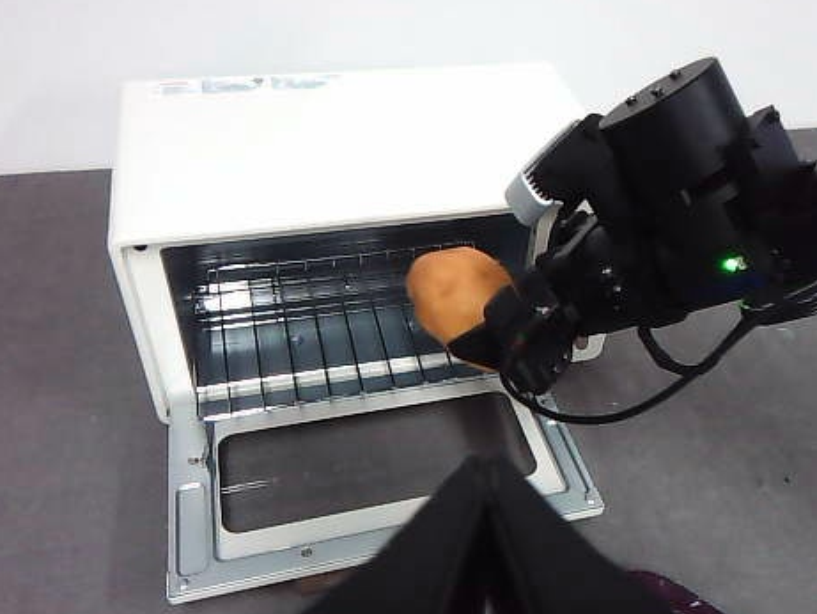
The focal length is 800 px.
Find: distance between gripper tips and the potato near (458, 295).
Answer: about 40 centimetres
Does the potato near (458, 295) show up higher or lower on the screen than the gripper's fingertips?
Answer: higher
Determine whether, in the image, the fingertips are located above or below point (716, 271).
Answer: below
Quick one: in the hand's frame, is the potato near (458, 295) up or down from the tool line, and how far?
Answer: down: 10 centimetres
